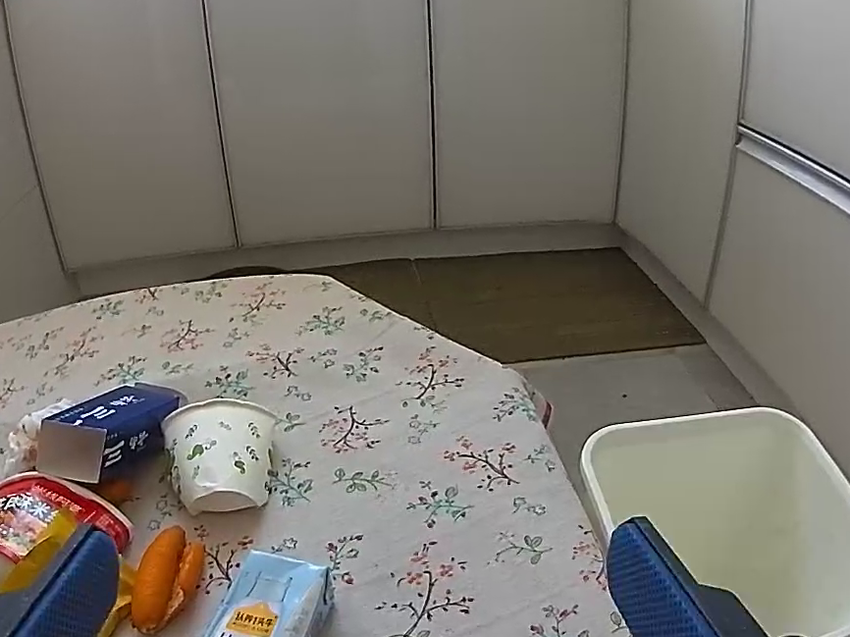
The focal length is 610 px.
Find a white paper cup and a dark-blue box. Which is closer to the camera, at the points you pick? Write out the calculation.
White paper cup: pixel (219, 441), depth ≈ 41.0 cm
Dark-blue box: pixel (82, 446), depth ≈ 37.0 cm
Compare the depths: 37.0 < 41.0
Closer: dark-blue box
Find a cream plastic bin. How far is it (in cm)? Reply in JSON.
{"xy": [743, 494], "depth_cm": 46.3}
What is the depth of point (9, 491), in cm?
37.3
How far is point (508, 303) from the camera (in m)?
1.111
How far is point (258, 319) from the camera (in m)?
0.606
